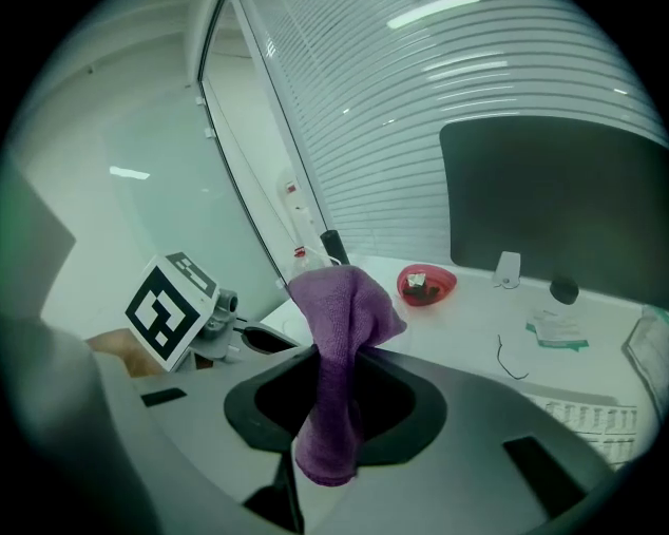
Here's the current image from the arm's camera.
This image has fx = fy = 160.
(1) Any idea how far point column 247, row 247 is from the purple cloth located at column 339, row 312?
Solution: 133.9 cm
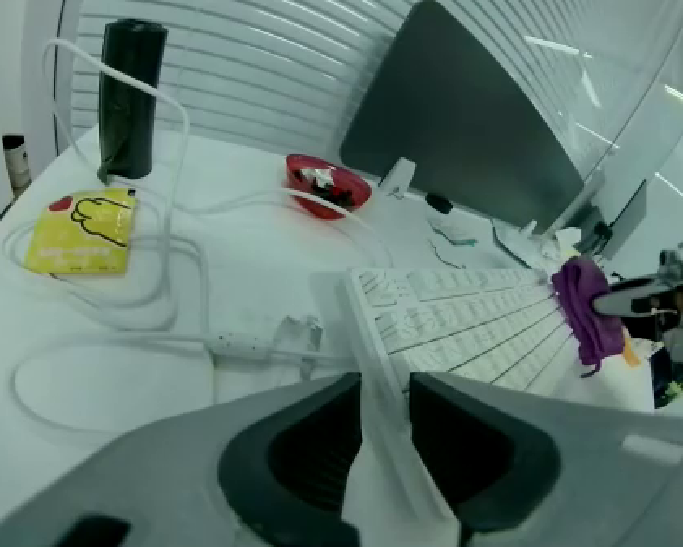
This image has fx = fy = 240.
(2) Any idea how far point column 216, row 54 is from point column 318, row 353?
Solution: 33.3 cm
